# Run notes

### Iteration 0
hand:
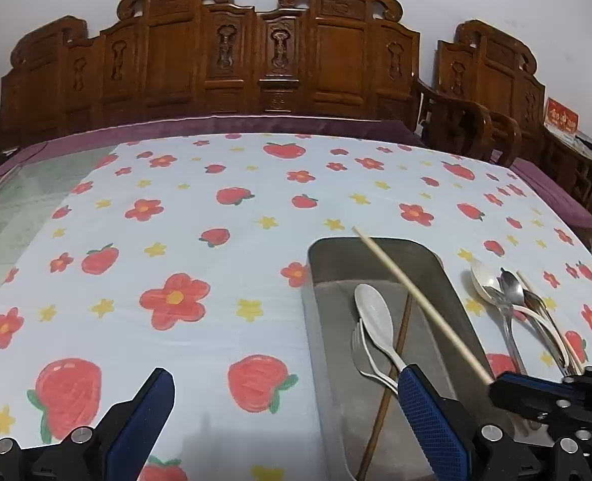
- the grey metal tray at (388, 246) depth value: 11.1 inches.
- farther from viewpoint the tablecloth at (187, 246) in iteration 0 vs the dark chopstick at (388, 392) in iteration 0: The tablecloth.
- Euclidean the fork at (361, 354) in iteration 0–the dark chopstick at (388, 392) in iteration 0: 1.6 inches.

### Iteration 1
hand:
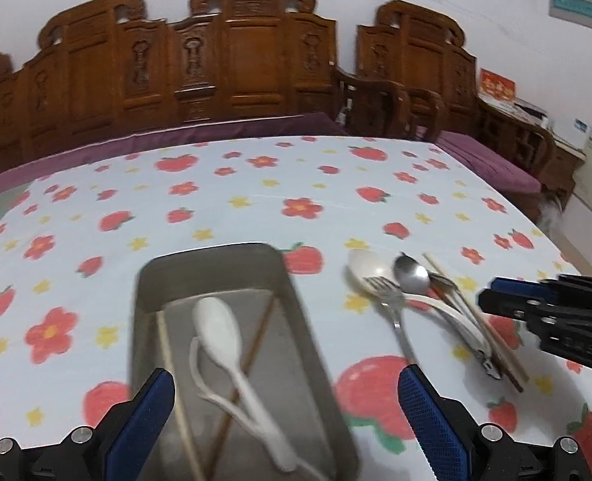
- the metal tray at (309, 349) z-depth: 8.0 inches.
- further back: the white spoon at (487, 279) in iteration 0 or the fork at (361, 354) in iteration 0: The white spoon.
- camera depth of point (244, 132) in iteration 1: 40.9 inches.
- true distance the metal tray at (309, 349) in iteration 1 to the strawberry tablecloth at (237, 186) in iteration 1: 12.6 inches.
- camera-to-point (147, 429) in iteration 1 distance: 3.0 inches.
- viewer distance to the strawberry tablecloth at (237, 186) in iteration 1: 18.3 inches.
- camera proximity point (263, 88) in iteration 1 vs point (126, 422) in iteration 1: Point (126, 422) in iteration 1.
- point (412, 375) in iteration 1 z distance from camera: 4.0 inches.
